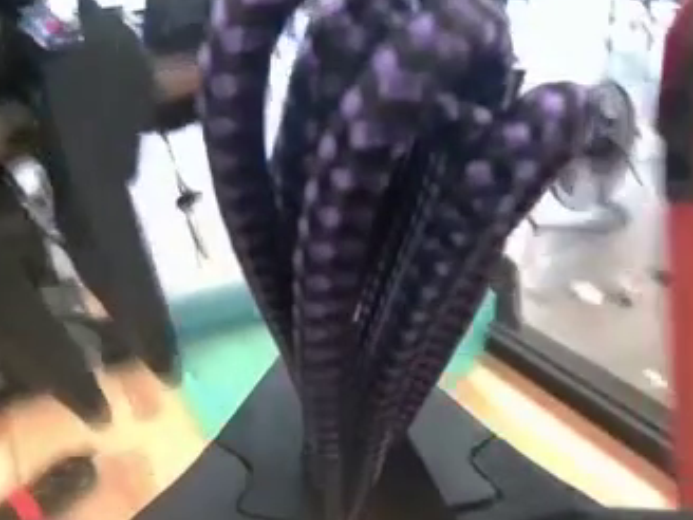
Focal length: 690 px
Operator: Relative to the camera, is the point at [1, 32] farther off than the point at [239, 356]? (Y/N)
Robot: N
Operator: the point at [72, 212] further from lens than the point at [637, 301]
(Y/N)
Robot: N
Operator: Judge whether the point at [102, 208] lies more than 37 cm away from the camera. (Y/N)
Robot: N
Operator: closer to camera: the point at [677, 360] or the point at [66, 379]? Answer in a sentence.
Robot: Of the point at [66, 379] and the point at [677, 360], the one nearer the lens is the point at [66, 379].
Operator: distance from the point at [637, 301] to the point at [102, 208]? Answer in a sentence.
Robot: The direct distance between the point at [637, 301] and the point at [102, 208] works out to 256.6 cm.
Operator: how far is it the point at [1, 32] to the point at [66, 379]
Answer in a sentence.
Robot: As the crow flies, the point at [1, 32] to the point at [66, 379] is 8.7 cm.
